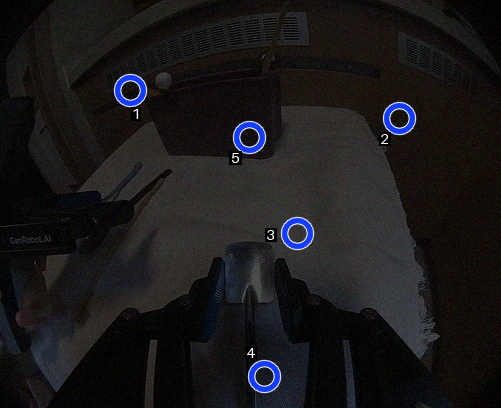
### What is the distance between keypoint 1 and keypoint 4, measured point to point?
65.6 cm

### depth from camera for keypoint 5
21.6 cm

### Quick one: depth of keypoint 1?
39.7 cm

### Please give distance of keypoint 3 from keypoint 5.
12.9 cm

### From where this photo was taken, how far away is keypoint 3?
15.4 cm

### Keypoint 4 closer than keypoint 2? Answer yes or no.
yes

